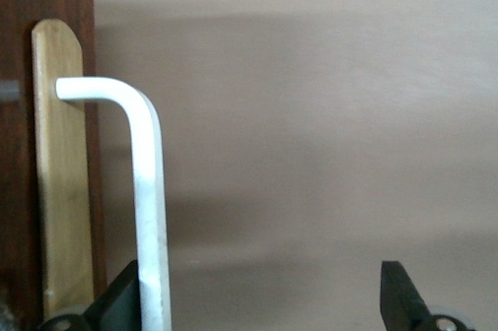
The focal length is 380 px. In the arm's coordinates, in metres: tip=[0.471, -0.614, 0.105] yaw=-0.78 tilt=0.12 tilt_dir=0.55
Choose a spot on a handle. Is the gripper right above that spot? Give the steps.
Handle: pixel (147, 222)
Going straight down, the gripper lands at: (273, 228)
Gap right in the picture ≈ -0.039 m
Gap up in the picture ≈ 0.033 m
Picture right, in the arm's axes = (cos(yaw), sin(yaw)) = (cos(-0.78), sin(-0.78)) = (0.711, -0.703)
Picture up, in the arm's axes = (-sin(yaw), cos(yaw)) = (0.703, 0.711)
Move = gap right × picture right + gap up × picture up = -0.039 × (0.711, -0.703) + 0.033 × (0.703, 0.711) = (-0.005, 0.051) m
Target = tip + move = (0.471, -0.614) + (-0.005, 0.051) = (0.466, -0.563) m
Length of the move = √((-0.005)² + 0.051²) = 0.051 m
Lined up (within 0.02 m)? 0.051 ≥ 0.02, so no
